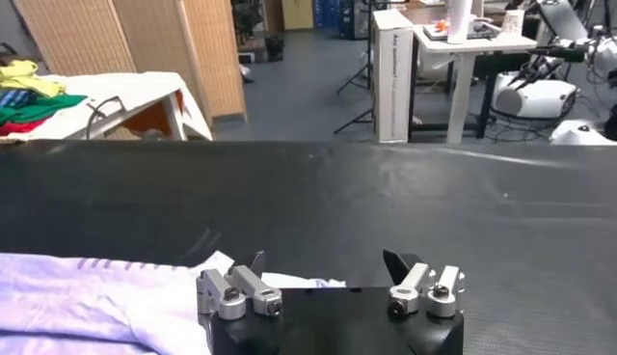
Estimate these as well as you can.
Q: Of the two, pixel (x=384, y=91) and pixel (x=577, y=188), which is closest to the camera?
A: pixel (x=577, y=188)
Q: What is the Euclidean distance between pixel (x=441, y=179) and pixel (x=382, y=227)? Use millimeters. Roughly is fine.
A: around 119 mm
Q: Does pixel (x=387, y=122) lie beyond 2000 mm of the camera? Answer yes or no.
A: no
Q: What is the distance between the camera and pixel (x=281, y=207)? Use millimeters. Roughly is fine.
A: around 403 mm
